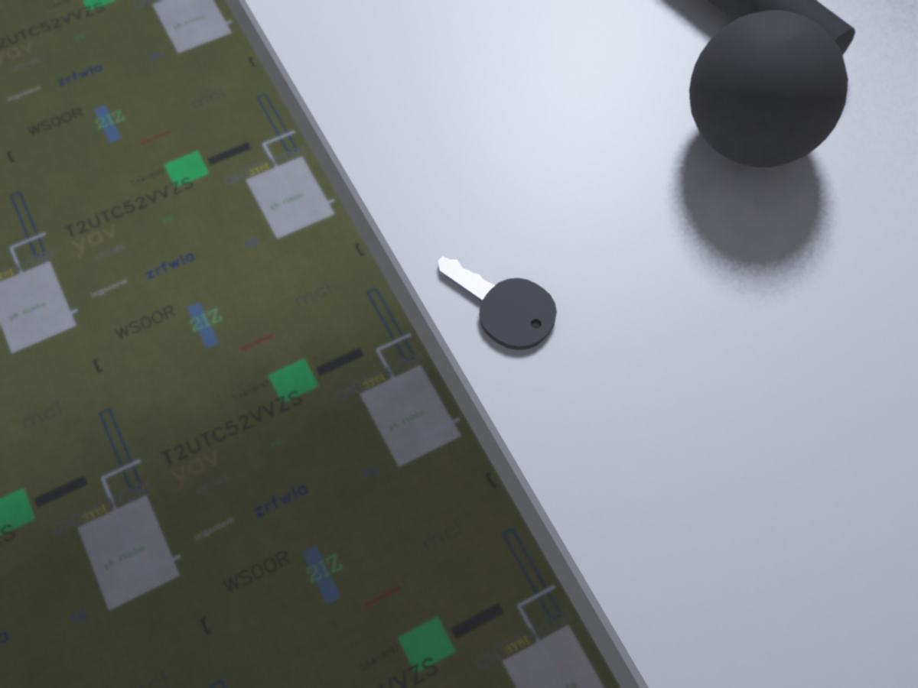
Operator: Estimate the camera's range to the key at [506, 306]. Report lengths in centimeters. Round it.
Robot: In camera coordinates, the key at [506, 306] has a depth of 37 cm.
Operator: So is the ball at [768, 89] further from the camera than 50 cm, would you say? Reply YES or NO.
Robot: NO
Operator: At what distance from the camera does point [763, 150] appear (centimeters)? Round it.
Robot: From the viewpoint of this photo, point [763, 150] is 37 cm away.
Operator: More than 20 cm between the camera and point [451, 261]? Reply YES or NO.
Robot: YES
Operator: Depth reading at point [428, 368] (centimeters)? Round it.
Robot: Point [428, 368] has a depth from the camera of 131 cm.
